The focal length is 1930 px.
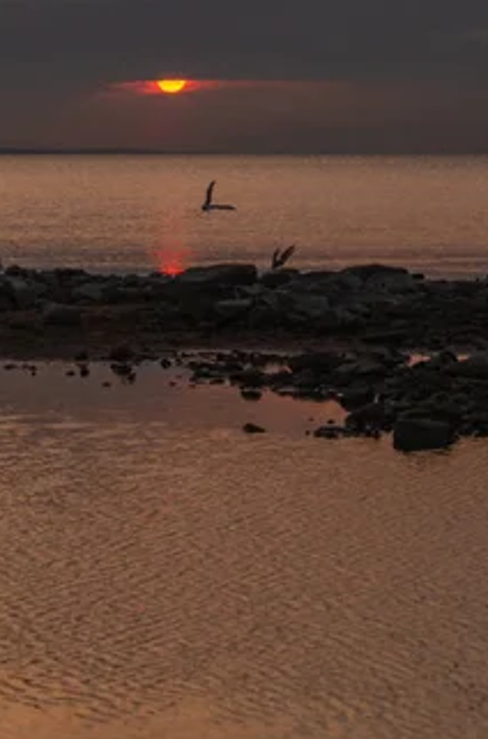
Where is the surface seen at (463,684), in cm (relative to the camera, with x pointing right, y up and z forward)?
(176, -253, 1568)

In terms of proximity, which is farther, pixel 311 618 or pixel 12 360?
pixel 12 360

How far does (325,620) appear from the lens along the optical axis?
1781cm

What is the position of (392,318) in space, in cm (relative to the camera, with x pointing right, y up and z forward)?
(371, 127, 4834)

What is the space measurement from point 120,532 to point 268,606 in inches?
155

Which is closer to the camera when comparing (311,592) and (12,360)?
(311,592)

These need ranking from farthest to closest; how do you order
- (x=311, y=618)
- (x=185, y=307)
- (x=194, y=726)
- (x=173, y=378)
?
1. (x=185, y=307)
2. (x=173, y=378)
3. (x=311, y=618)
4. (x=194, y=726)

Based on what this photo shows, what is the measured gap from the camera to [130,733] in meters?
14.3

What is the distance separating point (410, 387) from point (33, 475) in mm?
10430

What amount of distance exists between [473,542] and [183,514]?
3.54 metres

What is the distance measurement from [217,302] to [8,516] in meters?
25.5

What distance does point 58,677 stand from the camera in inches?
617

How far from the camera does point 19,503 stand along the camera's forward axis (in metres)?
23.7

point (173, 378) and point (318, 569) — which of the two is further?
point (173, 378)

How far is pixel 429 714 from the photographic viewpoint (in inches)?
584

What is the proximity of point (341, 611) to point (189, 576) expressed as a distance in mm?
2027

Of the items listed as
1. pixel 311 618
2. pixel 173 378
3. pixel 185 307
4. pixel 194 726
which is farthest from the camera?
pixel 185 307

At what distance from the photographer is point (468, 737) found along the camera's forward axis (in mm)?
14262

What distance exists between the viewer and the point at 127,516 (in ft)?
75.1

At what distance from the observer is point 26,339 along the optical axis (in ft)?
146

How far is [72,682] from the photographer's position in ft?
51.0

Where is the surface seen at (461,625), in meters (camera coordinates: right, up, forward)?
(1.97, -2.32, 17.73)

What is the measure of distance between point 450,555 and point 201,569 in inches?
114
